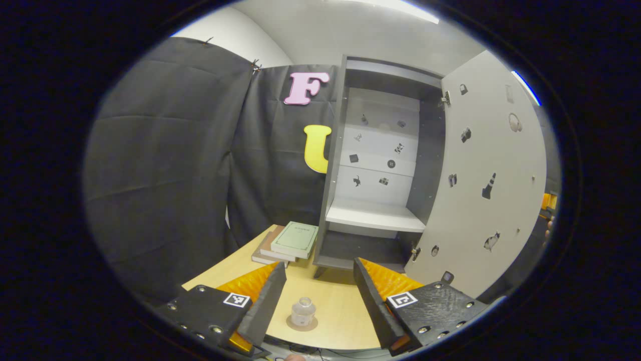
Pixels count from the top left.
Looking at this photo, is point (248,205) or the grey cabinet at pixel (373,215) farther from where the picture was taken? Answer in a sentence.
Between the grey cabinet at pixel (373,215) and point (248,205), the one that lies farther from the camera is point (248,205).
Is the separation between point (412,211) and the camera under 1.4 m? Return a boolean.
True
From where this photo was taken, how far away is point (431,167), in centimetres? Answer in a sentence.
Point (431,167) appears at a camera distance of 50.0 cm.
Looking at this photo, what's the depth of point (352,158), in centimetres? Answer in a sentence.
Point (352,158) appears at a camera distance of 73.9 cm.
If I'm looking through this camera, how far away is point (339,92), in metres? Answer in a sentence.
Looking through the camera, point (339,92) is about 0.402 m away.
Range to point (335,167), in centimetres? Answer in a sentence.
The distance between the lens and point (335,167) is 50.9 cm.
